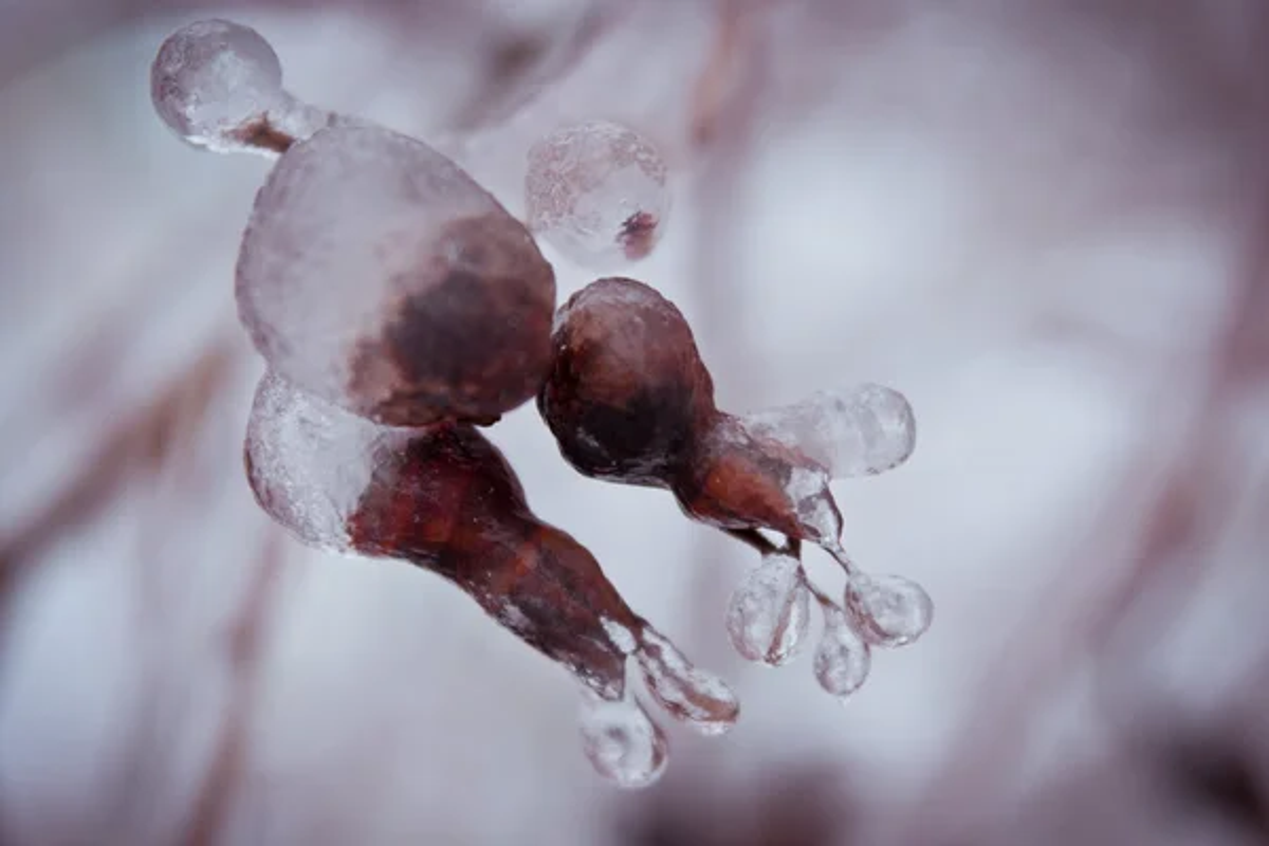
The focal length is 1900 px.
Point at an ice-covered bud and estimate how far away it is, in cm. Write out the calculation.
Pixel: (394, 284)
Edges: (263, 187), (534, 385)
Size in pixels = sqrt((534 - 263)^2 + (385 - 187)^2) = 336 px
Actual size ≈ 1.3 cm
Depth = focal length * actual size / size in pixels = 1900 * 1.3 / 336 = 7.4 cm
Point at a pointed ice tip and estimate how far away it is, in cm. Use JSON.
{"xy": [686, 686], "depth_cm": 8.2}
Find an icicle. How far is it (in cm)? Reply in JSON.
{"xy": [844, 430], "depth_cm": 8.4}
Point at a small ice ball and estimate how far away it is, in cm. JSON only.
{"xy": [597, 193], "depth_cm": 8.9}
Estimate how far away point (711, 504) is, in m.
0.083
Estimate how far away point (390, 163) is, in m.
0.073
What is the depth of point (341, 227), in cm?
7.1
